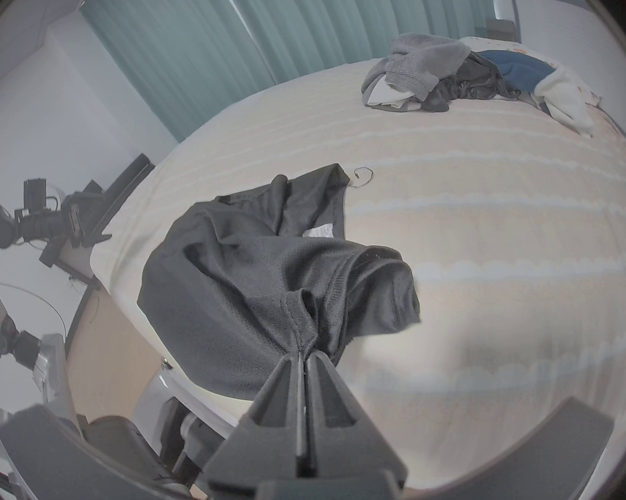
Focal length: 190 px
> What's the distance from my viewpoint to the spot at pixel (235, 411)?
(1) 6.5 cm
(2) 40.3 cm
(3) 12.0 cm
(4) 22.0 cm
(3) 12.0 cm
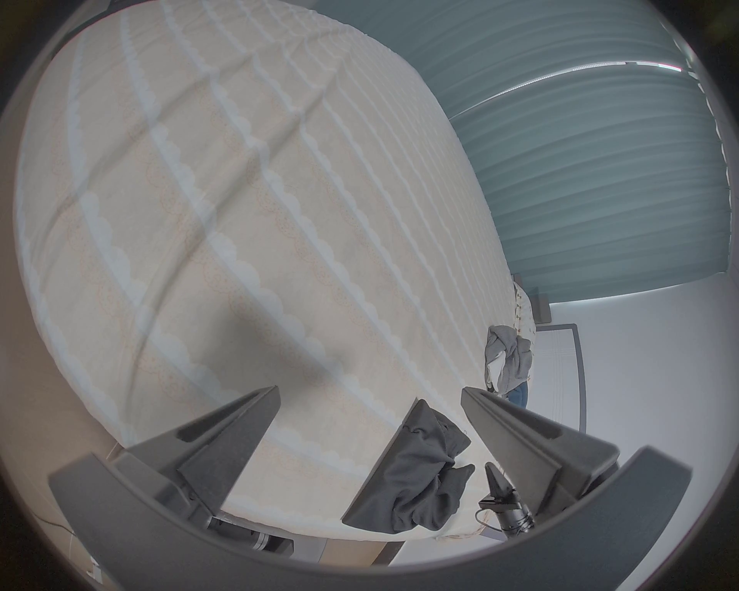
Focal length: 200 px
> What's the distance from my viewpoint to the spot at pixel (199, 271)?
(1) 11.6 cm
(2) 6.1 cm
(1) 11.6 cm
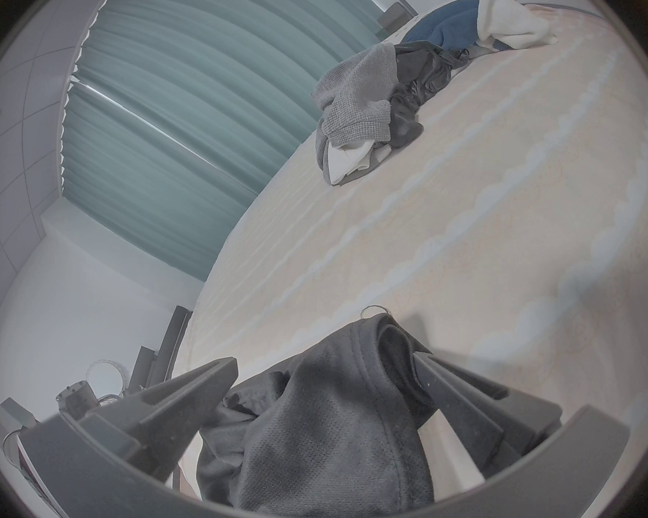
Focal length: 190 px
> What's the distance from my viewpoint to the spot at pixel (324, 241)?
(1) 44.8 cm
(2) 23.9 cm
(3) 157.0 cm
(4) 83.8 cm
(2) 23.9 cm
